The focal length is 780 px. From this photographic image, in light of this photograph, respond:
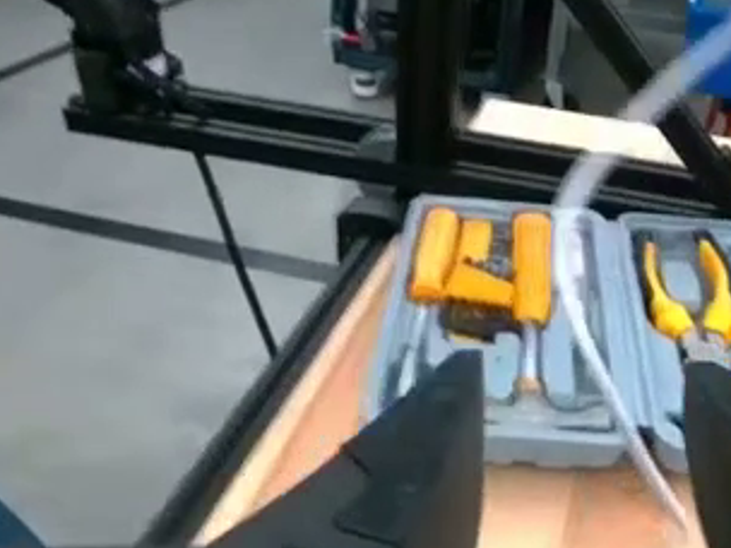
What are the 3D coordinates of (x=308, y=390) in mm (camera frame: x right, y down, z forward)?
(-25, 56, 389)

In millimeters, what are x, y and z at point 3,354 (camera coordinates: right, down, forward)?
(-642, 145, 1564)

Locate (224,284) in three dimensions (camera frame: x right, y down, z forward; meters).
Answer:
(-0.282, 0.022, 1.714)

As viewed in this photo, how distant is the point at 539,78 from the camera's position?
2.40m

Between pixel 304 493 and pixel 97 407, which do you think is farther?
pixel 97 407

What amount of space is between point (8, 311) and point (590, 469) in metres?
1.54

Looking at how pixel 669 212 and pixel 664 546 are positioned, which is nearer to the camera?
pixel 664 546

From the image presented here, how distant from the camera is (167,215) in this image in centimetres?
194.2

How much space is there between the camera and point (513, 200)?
1.699 ft

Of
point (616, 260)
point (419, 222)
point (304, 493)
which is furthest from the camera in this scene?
point (419, 222)

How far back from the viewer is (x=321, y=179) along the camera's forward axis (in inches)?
81.62

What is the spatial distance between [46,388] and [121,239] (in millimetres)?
472

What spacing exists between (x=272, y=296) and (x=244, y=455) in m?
1.33

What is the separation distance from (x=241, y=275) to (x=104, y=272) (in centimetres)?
114.5

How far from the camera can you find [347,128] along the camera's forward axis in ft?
1.98

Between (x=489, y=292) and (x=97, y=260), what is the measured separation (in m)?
1.53

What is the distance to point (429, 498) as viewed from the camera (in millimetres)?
67

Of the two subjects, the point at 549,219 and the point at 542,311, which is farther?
the point at 549,219

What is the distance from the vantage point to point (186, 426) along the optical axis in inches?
54.97

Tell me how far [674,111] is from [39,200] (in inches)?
71.97

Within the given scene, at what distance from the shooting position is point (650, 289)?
41.3 centimetres

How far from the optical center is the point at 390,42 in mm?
2468

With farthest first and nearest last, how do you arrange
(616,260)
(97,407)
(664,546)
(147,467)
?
(97,407)
(147,467)
(616,260)
(664,546)
